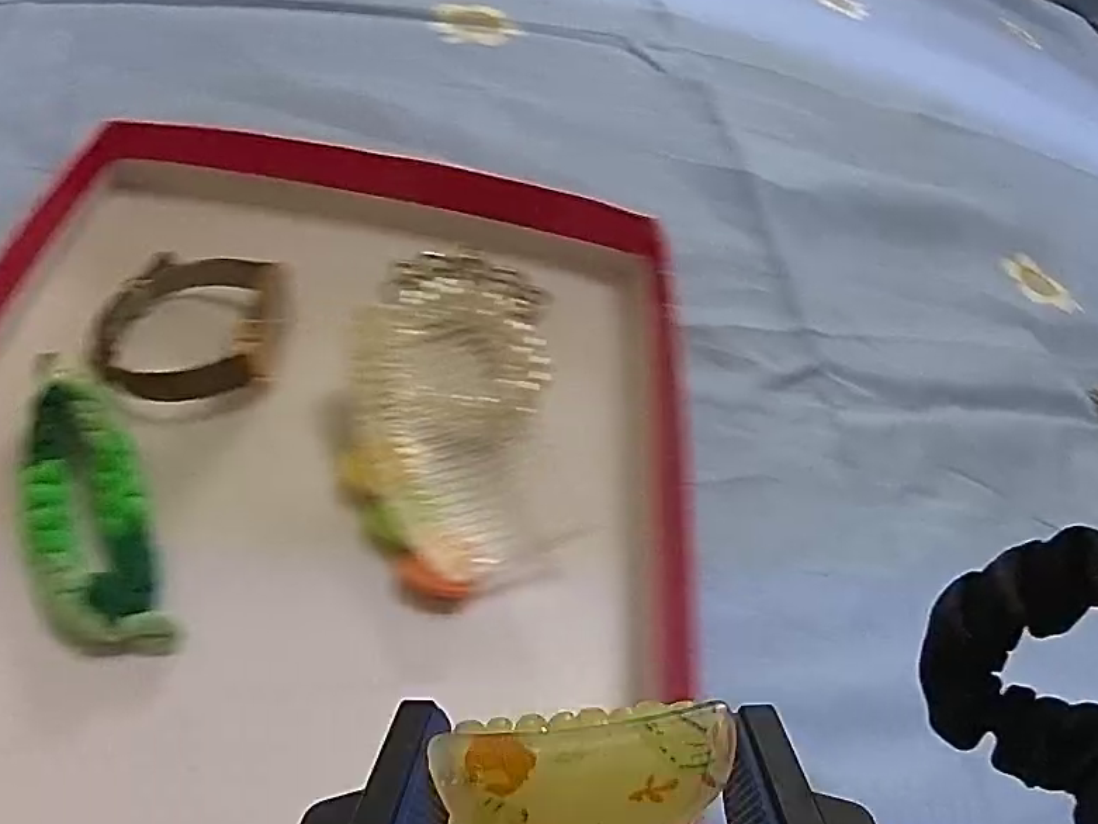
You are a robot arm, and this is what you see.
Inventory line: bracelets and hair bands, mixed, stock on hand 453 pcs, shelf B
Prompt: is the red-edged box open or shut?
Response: open

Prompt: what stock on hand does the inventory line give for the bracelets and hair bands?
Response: The stock on hand is 453 pcs.

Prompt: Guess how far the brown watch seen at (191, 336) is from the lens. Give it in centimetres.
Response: approx. 25 centimetres

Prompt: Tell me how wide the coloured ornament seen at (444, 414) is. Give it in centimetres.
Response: approx. 6 centimetres

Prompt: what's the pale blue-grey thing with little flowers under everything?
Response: a flowered cloth

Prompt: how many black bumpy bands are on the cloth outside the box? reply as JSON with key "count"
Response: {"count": 1}

